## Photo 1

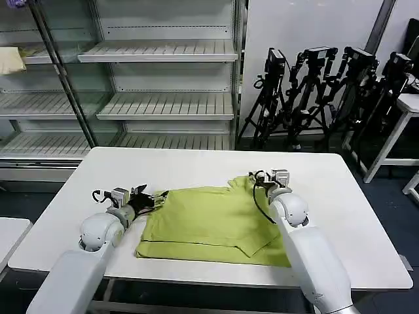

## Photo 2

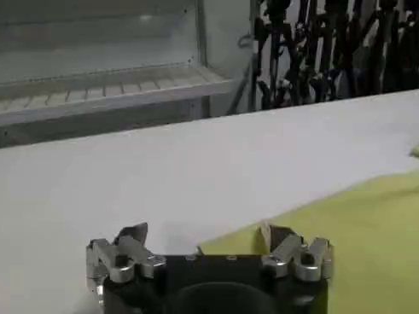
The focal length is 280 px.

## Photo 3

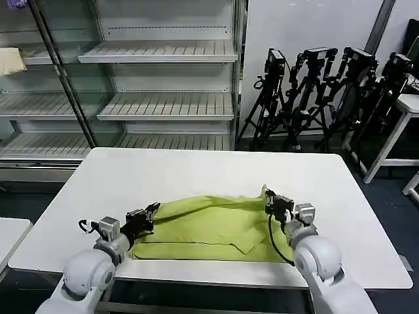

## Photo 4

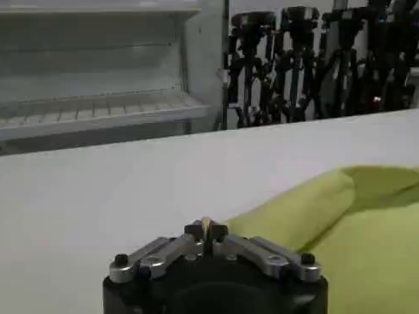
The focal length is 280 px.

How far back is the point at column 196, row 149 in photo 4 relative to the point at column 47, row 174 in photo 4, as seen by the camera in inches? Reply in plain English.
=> About 3.5 inches.
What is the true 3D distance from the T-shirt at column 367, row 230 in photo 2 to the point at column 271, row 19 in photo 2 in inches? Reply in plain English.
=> It comes to 40.3 inches.
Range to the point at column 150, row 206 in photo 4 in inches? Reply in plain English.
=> I'd say 13.8 inches.
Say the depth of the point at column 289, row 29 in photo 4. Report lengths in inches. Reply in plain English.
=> 51.6 inches or so.
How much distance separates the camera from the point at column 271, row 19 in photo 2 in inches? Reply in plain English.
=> I'd estimate 42.9 inches.
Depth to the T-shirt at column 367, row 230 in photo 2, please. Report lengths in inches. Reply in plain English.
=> The depth is 10.0 inches.
